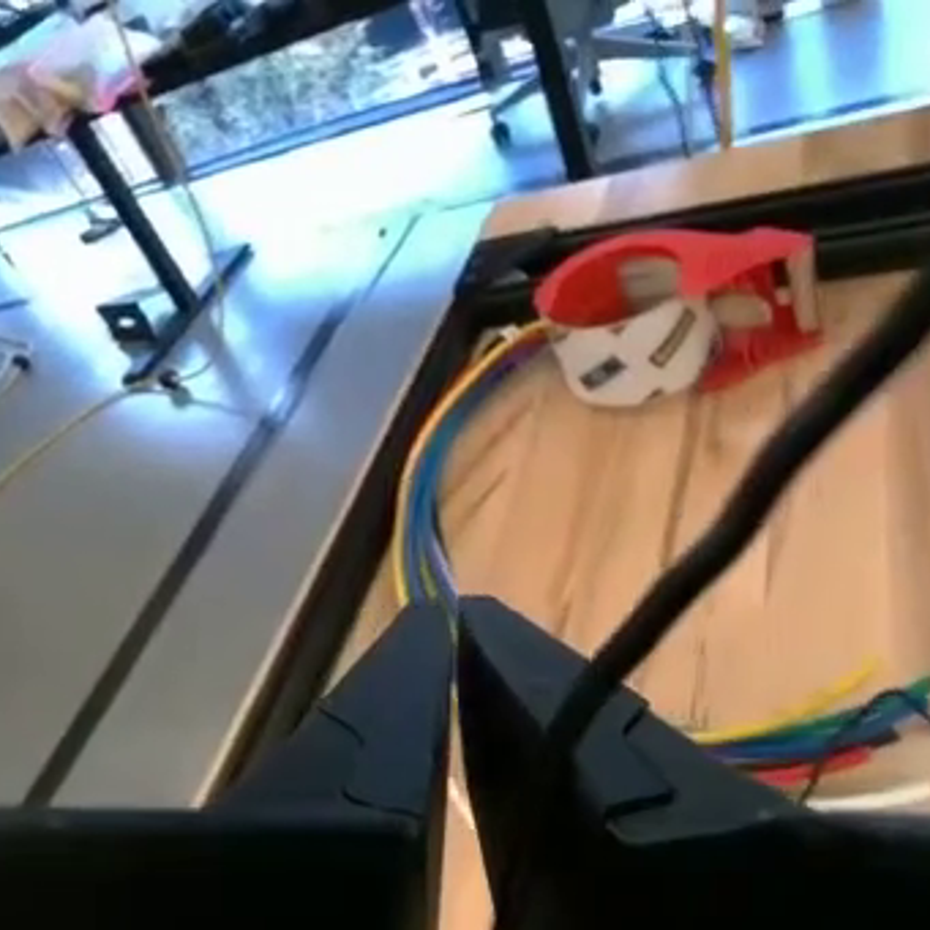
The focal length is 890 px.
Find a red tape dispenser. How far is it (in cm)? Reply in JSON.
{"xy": [680, 309], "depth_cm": 43.4}
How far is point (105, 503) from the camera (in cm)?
232.7
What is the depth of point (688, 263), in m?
0.44
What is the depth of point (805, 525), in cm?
37.1
